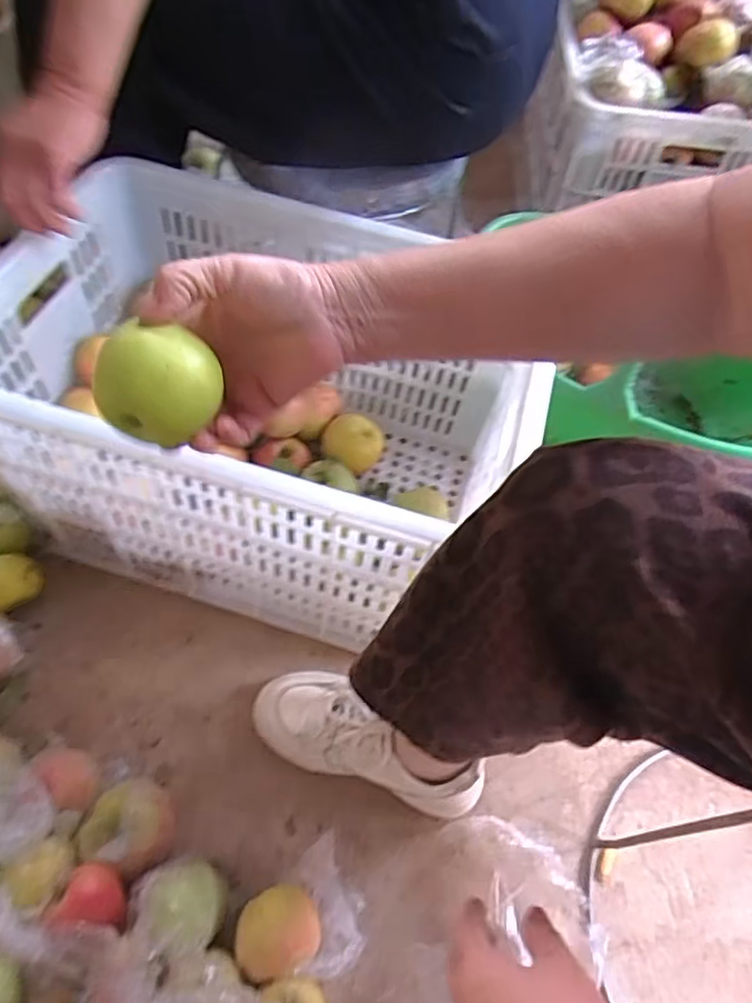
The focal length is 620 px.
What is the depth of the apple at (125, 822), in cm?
58.2
